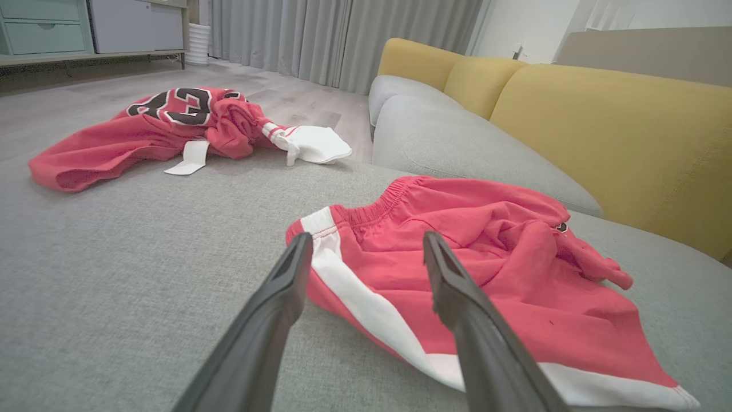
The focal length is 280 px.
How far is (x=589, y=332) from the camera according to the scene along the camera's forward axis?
7.63 inches

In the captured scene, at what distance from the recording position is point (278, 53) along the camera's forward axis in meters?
3.29

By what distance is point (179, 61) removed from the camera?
2.60m

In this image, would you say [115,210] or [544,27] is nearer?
[115,210]

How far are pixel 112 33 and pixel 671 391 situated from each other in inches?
102.54

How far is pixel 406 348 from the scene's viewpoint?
15.6cm

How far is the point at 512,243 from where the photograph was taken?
0.26 metres

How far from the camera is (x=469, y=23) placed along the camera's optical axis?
3.13 meters

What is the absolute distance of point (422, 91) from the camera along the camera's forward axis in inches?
69.85

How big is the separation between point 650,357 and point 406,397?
0.615 feet

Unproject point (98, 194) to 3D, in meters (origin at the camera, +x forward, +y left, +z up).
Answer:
(0.237, 0.237, 0.022)

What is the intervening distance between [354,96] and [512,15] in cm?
165.0

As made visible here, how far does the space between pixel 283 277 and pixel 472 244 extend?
0.20 m

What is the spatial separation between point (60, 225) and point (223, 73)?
10.050 feet

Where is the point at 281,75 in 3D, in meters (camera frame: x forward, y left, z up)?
(3.277, 1.006, 1.695)

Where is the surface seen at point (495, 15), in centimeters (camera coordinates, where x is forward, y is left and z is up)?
(259.5, -122.8, 194.6)

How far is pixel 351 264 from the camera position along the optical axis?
180 millimetres

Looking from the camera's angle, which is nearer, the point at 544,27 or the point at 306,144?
the point at 306,144

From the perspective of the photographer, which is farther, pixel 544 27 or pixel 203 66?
pixel 203 66

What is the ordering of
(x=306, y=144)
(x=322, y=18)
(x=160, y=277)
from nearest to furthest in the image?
(x=160, y=277) < (x=306, y=144) < (x=322, y=18)

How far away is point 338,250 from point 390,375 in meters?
0.08

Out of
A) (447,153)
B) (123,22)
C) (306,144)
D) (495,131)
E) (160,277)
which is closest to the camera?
(160,277)

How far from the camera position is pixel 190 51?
2567mm
